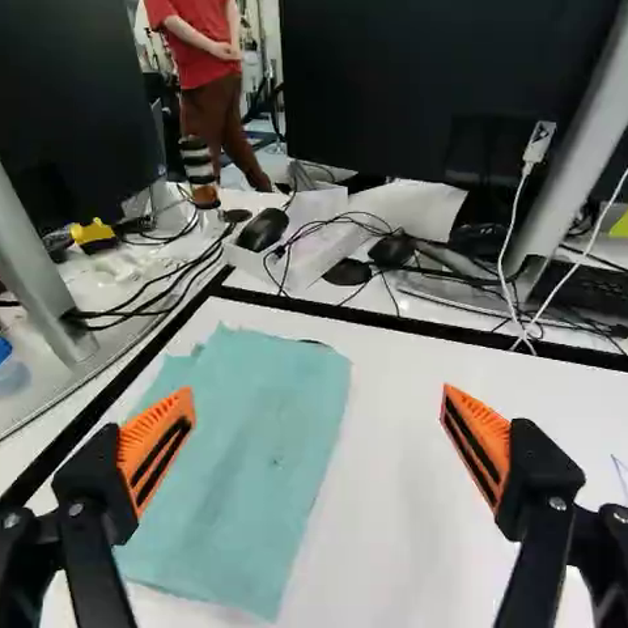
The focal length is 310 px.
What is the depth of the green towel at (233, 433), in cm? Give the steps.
Actual size: about 25.6 cm
Edges: (188, 598), (261, 332)
Size in the image = sqrt((261 - 188)^2 + (598 - 332)^2) = 276 px
Distance = focal length * actual size / size in the image = 310 * 25.6 / 276 = 28.8 cm
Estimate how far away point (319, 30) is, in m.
0.403
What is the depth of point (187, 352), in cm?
39.7
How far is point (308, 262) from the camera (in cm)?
47.6
